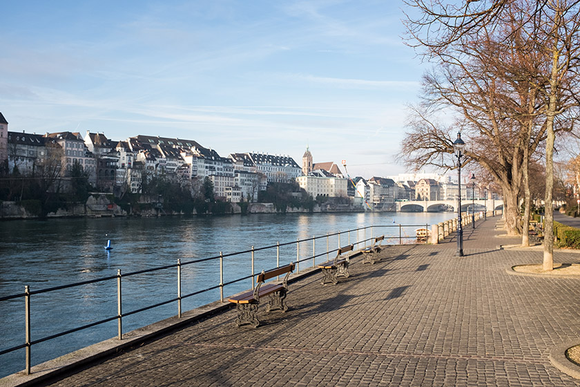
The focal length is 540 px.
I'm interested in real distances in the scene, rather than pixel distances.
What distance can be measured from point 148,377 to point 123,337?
2.03m

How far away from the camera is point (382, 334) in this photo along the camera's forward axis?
8.88 meters

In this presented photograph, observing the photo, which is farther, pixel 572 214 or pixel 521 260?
pixel 572 214

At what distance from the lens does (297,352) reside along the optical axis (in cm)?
790

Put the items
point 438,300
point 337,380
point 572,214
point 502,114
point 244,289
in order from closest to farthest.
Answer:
point 337,380
point 438,300
point 502,114
point 244,289
point 572,214

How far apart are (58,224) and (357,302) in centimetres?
7078

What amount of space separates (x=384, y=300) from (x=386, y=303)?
0.35 meters

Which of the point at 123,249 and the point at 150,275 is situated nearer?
the point at 150,275

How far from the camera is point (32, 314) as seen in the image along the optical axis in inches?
766

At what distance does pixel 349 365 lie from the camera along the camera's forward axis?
716 cm

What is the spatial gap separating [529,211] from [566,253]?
2.86 metres

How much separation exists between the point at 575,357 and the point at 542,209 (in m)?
66.5

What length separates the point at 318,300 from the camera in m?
12.1

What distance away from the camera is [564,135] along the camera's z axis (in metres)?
26.7

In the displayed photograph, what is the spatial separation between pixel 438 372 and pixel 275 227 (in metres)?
72.8

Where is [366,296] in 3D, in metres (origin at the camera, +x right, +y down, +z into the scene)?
(1.79, 2.41, 12.73)

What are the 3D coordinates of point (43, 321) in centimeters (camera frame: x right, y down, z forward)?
(-823, 427, 1806)

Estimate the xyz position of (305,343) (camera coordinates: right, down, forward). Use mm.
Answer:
(240, 2323, 8383)

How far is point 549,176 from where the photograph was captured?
52.8 feet

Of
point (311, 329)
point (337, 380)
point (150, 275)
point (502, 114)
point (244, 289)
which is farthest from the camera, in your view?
point (150, 275)

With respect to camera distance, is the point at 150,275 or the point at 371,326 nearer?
the point at 371,326

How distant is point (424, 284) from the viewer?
14453 millimetres

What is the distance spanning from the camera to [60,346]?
1475 centimetres
